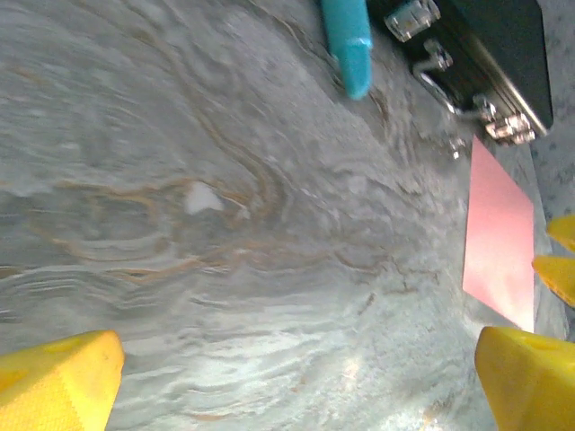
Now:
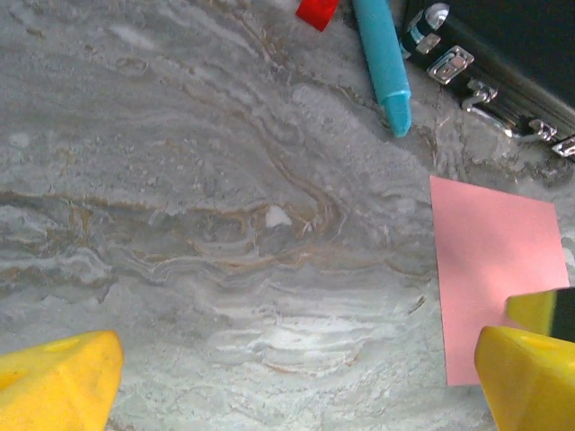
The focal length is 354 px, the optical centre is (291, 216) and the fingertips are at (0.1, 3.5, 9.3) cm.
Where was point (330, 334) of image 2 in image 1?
[273, 355]
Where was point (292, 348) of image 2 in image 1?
[224, 384]
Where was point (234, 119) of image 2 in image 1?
[135, 43]
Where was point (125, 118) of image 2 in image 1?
out of view
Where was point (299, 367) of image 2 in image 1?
[233, 407]
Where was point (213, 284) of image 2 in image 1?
[102, 306]
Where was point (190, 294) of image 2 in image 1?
[62, 327]
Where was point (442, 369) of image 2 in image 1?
[390, 374]
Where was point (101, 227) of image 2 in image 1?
out of view
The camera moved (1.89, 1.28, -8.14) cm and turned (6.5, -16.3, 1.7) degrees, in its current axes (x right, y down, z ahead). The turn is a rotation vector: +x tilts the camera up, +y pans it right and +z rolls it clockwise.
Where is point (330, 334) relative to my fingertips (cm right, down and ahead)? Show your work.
Match in image 1: (273, 355)
Lens distortion: small
Without the rotation = (273, 355) rotated by (-6.5, 16.3, -1.7) degrees = (382, 408)
Disparity in y = 408 − 334 = 74 px
Pixels from centre = 408 − 216 = 192 px
Depth = (focal length × move down − pixels from centre × move ahead) / disparity = (354 × 1.28 − 192 × (-8.14)) / 74 = (453.12 − (-1562.88)) / 74 = 2016 / 74 = 27.2 cm
Right of the camera = (x − centre x) × depth / focal length = (330 − 291) × 27.2 / 354 = 3.0 cm
Down from the camera = (y − centre y) × depth / focal length = (334 − 216) × 27.2 / 354 = 9.1 cm
Offset = (right, down, depth) − fingertips = (3.0, 9.1, 27.2) − (0.1, 3.5, 9.3) = (2.9, 5.6, 17.9) cm
Between the fingers? no
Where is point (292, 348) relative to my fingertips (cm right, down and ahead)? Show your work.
Match in image 1: (224, 384)
Lens distortion: small
Without the rotation = (224, 384) rotated by (-6.5, 16.3, -1.7) degrees = (331, 435)
Disparity in y = 435 − 348 = 87 px
Pixels from centre = 435 − 216 = 219 px
Depth = (focal length × move down − pixels from centre × move ahead) / disparity = (354 × 1.28 − 219 × (-8.14)) / 87 = (453.12 − (-1782.66)) / 87 = 2235.78 / 87 = 25.7 cm
Right of the camera ≈ 0.0 cm
Down from the camera ≈ 9.7 cm
Offset = (right, down, depth) − fingertips = (0.0, 9.7, 25.7) − (0.1, 3.5, 9.3) = (-0.1, 6.2, 16.4) cm
Between the fingers? no
